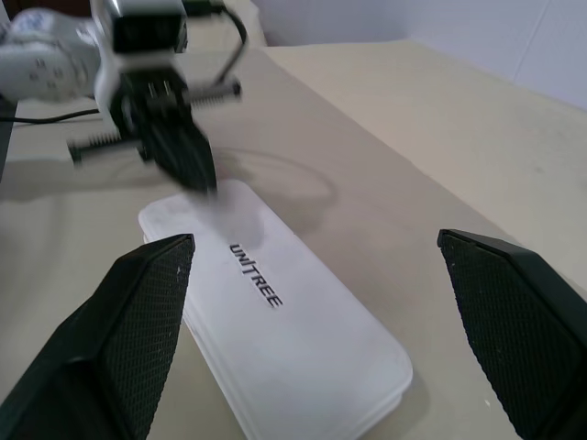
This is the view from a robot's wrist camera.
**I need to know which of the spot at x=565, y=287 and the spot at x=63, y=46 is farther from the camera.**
the spot at x=63, y=46

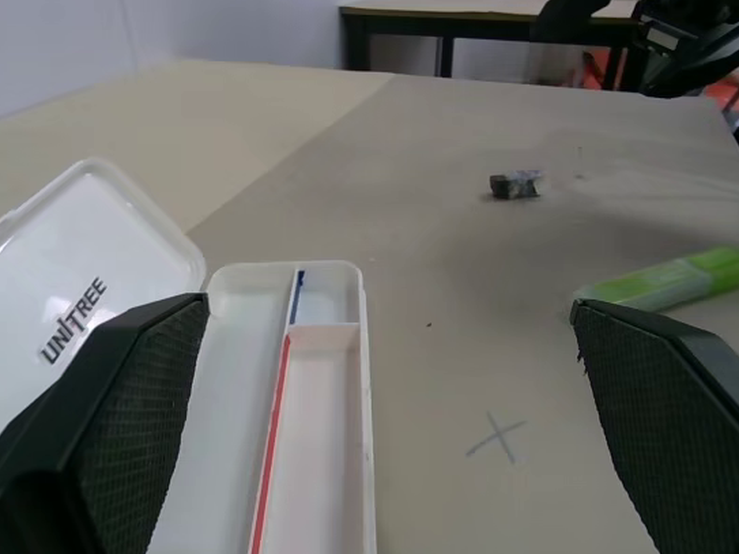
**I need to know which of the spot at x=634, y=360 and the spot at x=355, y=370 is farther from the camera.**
the spot at x=355, y=370

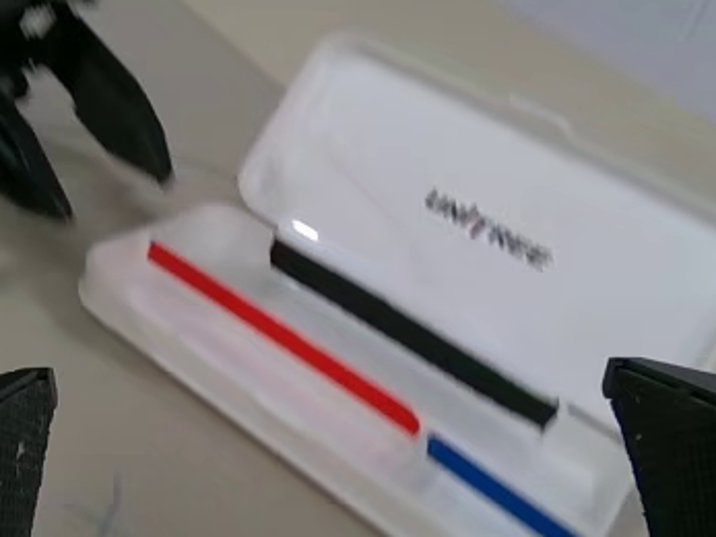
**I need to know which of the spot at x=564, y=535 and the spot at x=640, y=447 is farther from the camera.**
the spot at x=564, y=535

